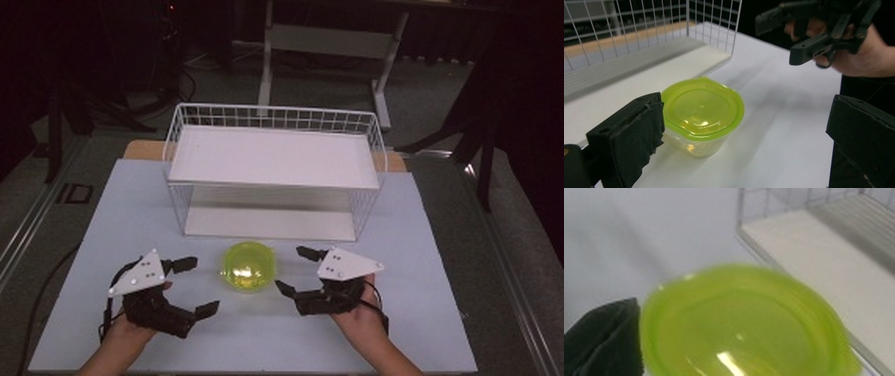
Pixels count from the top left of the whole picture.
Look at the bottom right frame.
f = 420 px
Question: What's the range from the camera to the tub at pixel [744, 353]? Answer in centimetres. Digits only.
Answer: 20.6

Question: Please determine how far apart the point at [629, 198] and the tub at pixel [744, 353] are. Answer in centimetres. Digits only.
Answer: 27.6

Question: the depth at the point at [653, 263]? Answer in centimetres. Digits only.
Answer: 34.9

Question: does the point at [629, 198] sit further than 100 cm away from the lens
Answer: no

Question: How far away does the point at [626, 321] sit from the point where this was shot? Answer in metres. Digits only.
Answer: 0.089

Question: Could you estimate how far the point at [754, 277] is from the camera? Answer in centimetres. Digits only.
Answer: 23.5

